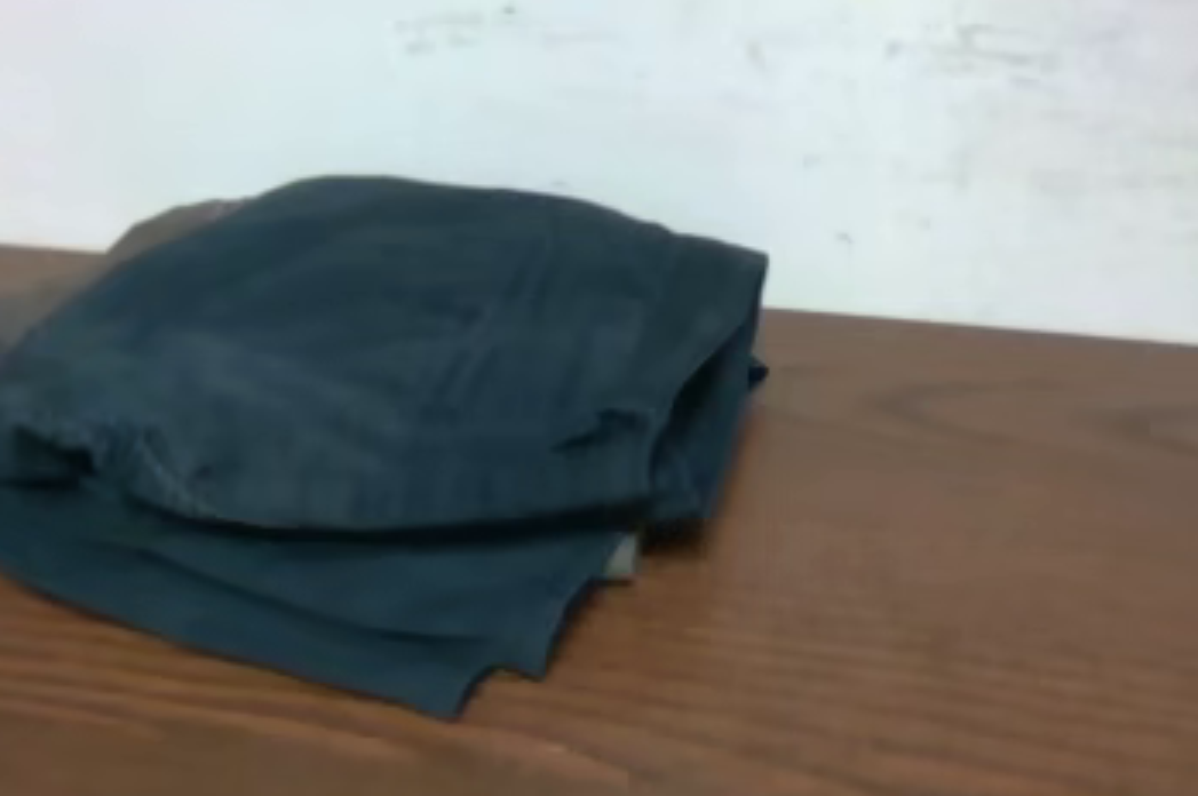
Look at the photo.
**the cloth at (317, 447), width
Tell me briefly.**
I'd say 24.4 cm.

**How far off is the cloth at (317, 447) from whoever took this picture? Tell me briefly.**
36.1 cm or so.

